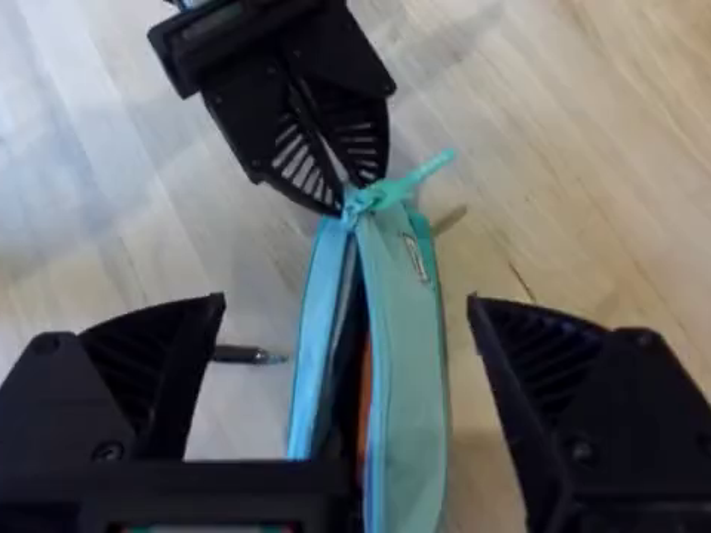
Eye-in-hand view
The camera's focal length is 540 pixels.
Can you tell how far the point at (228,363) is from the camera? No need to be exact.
about 369mm

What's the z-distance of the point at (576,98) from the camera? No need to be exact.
about 377mm

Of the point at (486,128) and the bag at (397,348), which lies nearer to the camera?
the bag at (397,348)

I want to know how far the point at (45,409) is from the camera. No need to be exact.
about 117mm

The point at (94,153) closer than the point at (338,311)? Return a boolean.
false

